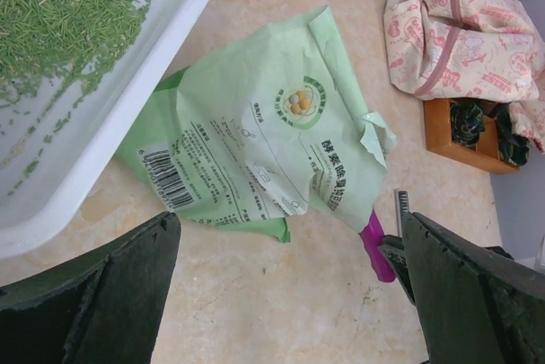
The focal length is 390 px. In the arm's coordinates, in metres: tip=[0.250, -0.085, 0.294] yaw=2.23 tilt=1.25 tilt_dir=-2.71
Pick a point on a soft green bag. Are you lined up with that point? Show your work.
Soft green bag: pixel (256, 142)
Spot straight below the gripper: (126, 266)
Offset right in the image ≈ 0.067 m
Offset up in the image ≈ 0.100 m
Image right, in the arm's axes = (cos(yaw), sin(yaw)) = (cos(2.23), sin(2.23)) = (-0.612, 0.790)
Image up, in the arm's axes = (-sin(yaw), cos(yaw)) = (-0.790, -0.612)
Move = offset right × image right + offset up × image up = 0.067 × (-0.612, 0.790) + 0.100 × (-0.790, -0.612) = (-0.120, -0.008) m
Goal = tip + move = (0.250, -0.085) + (-0.120, -0.008) = (0.130, -0.093) m
Length of the move = √((-0.120)² + (-0.008)²) = 0.120 m
Lined up (within 0.02 m)? 0.120 ≥ 0.02, so no
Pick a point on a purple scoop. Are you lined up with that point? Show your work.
Purple scoop: pixel (372, 234)
Spot straight below the gripper: (126, 266)
Offset right in the image ≈ 0.237 m
Offset up in the image ≈ 0.040 m
Image right, in the arm's axes = (cos(yaw), sin(yaw)) = (cos(2.23), sin(2.23)) = (-0.612, 0.790)
Image up, in the arm's axes = (-sin(yaw), cos(yaw)) = (-0.790, -0.612)
Move = offset right × image right + offset up × image up = 0.237 × (-0.612, 0.790) + 0.040 × (-0.790, -0.612) = (-0.177, 0.163) m
Goal = tip + move = (0.250, -0.085) + (-0.177, 0.163) = (0.073, 0.078) m
Length of the move = √((-0.177)² + 0.163²) = 0.241 m
Lined up (within 0.02 m)? 0.241 ≥ 0.02, so no
